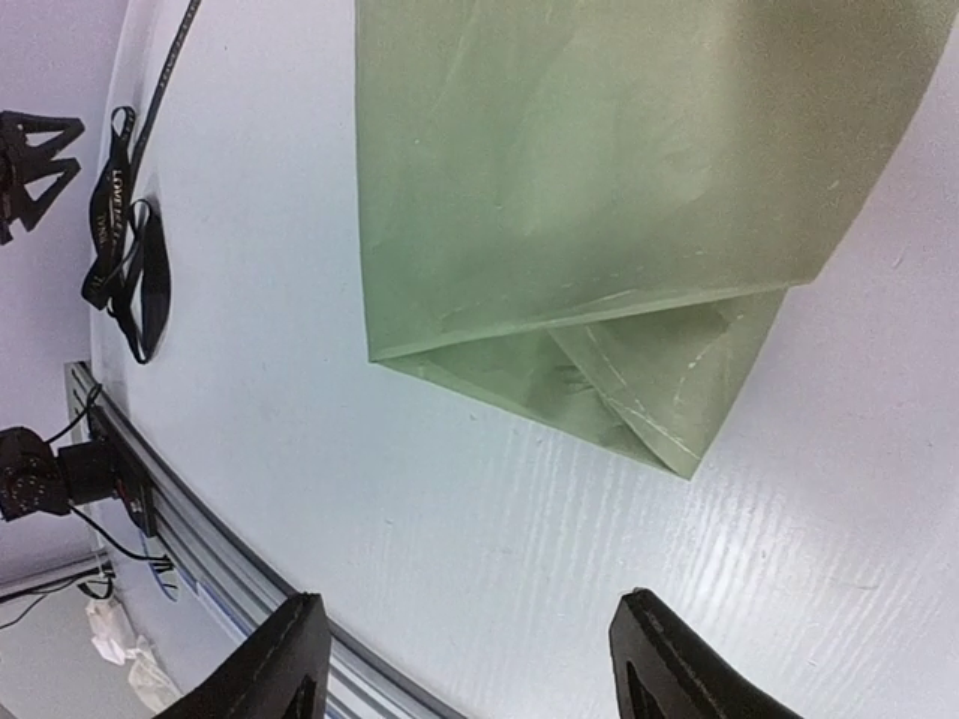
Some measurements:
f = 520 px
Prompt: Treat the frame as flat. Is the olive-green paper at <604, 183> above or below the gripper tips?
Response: The olive-green paper at <604, 183> appears above the gripper tips in the frame.

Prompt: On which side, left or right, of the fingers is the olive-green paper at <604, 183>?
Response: I'm going with right.

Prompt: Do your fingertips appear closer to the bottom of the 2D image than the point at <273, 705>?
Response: No.

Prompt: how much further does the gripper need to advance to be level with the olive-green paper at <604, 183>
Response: About 5.9cm, forward only.

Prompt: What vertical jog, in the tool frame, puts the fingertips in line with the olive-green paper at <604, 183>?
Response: The gripper should go 7.4cm up.

